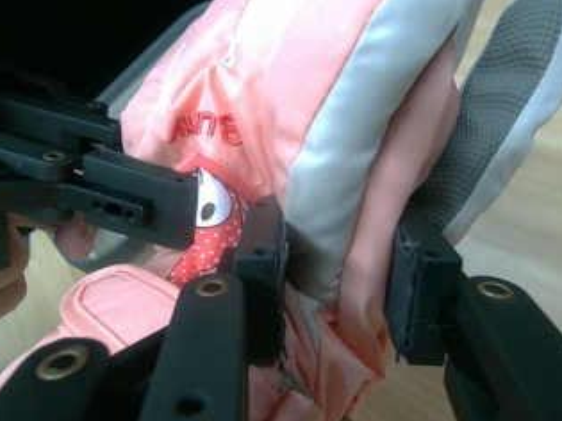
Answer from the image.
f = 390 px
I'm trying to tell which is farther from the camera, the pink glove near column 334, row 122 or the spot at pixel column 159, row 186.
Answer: the spot at pixel column 159, row 186
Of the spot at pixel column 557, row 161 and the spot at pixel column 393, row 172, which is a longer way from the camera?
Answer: the spot at pixel column 557, row 161
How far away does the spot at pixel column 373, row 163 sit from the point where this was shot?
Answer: 3.2 in
